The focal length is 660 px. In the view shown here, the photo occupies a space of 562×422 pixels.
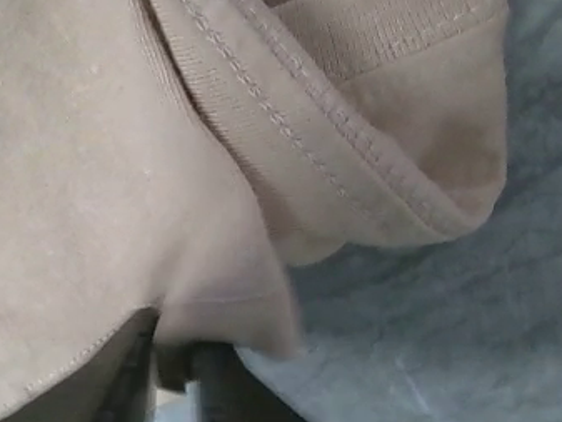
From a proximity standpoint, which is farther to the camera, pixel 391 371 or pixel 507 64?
pixel 391 371

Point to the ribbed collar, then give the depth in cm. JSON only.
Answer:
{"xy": [317, 67], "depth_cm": 10.8}

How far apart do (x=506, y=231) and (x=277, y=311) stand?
49mm

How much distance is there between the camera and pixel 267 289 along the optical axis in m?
0.12

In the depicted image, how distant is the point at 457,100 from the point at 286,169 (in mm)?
31

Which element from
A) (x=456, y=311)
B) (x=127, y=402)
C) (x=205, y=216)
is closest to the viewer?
(x=127, y=402)

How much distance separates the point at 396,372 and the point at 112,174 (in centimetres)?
7.8

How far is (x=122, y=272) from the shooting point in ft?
0.48

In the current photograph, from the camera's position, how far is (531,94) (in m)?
0.13

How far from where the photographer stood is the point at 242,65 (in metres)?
0.11

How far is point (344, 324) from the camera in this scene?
0.494ft

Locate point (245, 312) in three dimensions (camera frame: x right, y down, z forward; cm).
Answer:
(-0.7, 2.0, 12.6)

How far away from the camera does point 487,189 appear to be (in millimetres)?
122

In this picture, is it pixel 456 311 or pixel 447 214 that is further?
pixel 456 311

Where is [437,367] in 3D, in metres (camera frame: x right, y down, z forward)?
(0.035, 0.035, 0.151)

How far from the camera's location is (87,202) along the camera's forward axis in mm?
141

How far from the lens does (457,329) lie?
0.15 m

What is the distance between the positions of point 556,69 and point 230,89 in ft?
0.20
